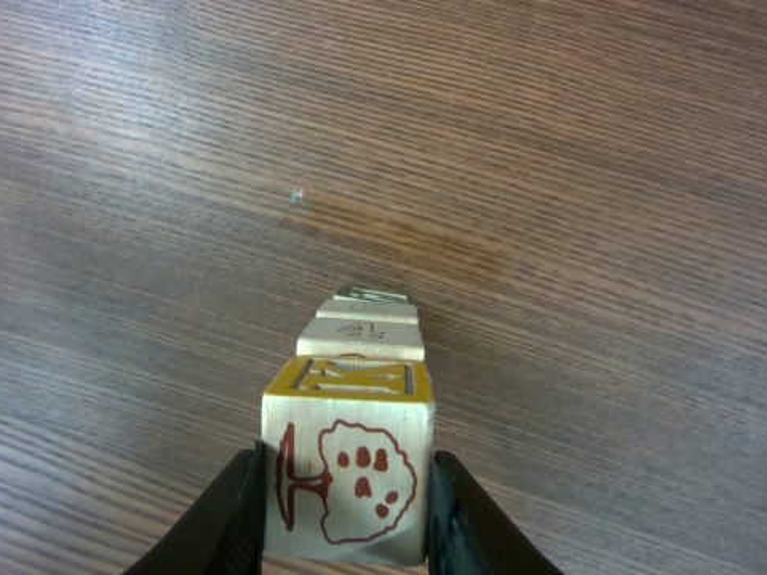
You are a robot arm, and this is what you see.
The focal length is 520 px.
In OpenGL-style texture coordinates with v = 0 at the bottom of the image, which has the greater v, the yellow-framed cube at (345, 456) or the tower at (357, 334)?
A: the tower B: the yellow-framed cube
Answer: A
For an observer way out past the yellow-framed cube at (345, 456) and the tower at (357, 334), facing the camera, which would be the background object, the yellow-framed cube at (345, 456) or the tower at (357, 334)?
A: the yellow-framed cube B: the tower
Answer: A
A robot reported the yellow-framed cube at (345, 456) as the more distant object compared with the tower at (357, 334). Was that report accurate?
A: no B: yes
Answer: A
